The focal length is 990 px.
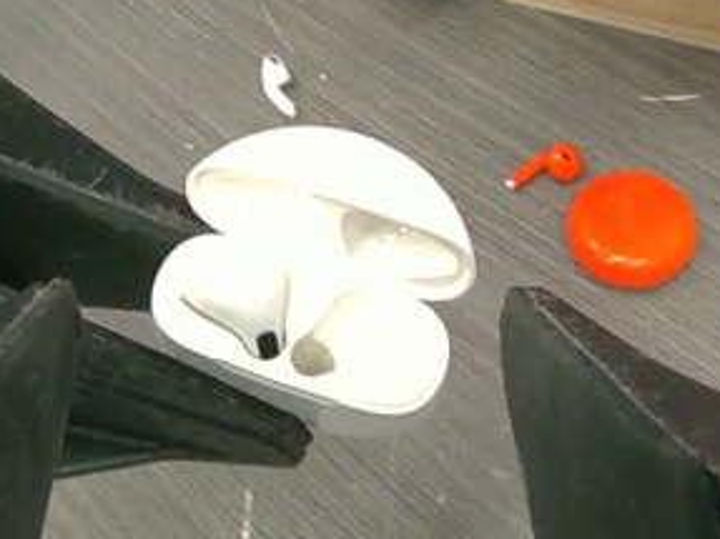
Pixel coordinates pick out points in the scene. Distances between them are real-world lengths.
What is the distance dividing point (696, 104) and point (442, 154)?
112mm

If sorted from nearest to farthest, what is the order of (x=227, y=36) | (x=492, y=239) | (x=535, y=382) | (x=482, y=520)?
1. (x=535, y=382)
2. (x=482, y=520)
3. (x=492, y=239)
4. (x=227, y=36)

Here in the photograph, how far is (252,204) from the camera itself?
0.157 m

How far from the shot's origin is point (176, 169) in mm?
460

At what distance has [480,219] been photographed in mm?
422

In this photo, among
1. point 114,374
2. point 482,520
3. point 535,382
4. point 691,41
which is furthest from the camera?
point 691,41

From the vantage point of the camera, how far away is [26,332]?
0.126 m

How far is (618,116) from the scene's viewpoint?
43.5cm

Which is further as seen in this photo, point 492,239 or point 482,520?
point 492,239

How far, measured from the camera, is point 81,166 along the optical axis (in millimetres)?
170

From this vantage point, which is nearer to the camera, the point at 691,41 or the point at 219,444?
the point at 219,444

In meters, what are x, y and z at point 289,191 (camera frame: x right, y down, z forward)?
(-0.011, -0.012, 0.152)

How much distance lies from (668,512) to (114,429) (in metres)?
0.118

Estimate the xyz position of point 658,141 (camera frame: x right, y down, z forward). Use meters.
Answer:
(0.127, -0.055, 0.427)

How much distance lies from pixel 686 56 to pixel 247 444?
1.132 feet

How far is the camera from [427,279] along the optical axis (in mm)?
157

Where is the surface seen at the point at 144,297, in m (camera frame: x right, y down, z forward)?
(-0.044, 0.005, 0.199)

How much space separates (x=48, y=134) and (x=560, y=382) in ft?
0.328

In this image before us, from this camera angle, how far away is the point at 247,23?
1.628 feet

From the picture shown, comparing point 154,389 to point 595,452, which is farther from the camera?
point 154,389

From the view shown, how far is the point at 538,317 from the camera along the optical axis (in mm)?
134

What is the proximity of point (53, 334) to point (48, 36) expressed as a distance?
41.6cm

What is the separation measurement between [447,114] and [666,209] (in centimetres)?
11.0
